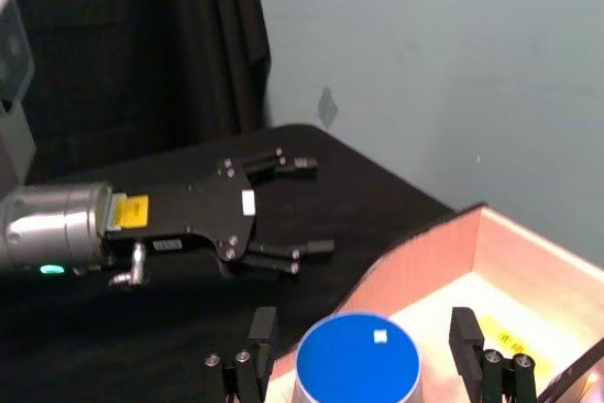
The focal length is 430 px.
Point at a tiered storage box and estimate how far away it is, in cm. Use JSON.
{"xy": [522, 251], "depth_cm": 26.9}
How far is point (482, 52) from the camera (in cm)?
44.2
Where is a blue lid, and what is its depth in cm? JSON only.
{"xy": [358, 363], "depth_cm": 18.3}
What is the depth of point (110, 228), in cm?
27.9
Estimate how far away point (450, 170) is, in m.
0.534
